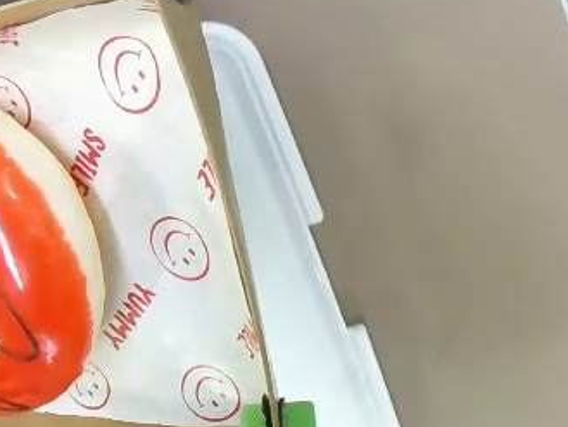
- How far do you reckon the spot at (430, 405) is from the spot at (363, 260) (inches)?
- 6.5 inches
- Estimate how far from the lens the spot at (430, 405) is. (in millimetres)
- 574 millimetres
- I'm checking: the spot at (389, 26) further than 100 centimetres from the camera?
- no
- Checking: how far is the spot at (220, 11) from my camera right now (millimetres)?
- 473 millimetres
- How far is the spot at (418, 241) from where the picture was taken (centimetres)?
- 53.6 centimetres
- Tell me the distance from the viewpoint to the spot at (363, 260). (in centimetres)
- 53.5 centimetres
